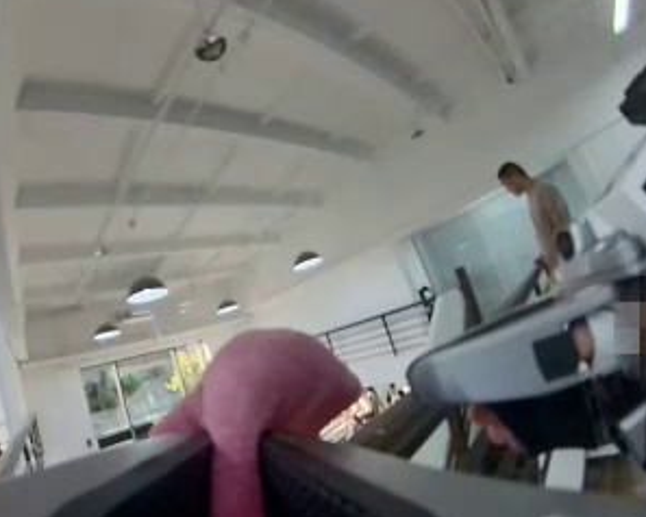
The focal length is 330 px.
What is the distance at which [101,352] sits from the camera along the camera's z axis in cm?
446.7

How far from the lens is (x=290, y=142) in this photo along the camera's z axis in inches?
148.78

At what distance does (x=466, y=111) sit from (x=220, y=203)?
3874 millimetres

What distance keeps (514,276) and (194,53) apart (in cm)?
556.4

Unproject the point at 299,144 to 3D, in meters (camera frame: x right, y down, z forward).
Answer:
(-0.249, -1.379, 3.901)

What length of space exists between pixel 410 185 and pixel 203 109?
11.578 ft

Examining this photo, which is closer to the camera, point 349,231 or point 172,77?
point 172,77

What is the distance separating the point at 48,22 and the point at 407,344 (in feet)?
19.02

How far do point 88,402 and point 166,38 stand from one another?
5377mm

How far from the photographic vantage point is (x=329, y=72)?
3.23m

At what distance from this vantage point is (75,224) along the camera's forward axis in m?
3.04

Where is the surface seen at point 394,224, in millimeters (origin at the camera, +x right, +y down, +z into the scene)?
(1172, -547, 5514)

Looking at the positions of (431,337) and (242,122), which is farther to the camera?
(431,337)

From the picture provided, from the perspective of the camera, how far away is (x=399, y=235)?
17.824 ft

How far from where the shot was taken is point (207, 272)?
572.1 centimetres

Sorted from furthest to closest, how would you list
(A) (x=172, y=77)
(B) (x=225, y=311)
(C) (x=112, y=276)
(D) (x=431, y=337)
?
(B) (x=225, y=311)
(C) (x=112, y=276)
(D) (x=431, y=337)
(A) (x=172, y=77)

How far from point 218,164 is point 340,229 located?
2.92 metres

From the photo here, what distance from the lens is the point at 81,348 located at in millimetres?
4312

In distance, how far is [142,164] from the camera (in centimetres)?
295.7

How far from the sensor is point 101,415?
4188 millimetres

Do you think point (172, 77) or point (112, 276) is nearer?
point (172, 77)

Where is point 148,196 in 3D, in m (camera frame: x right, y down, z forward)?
(-1.975, -0.760, 3.396)

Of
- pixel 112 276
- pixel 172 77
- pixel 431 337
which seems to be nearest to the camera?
pixel 172 77
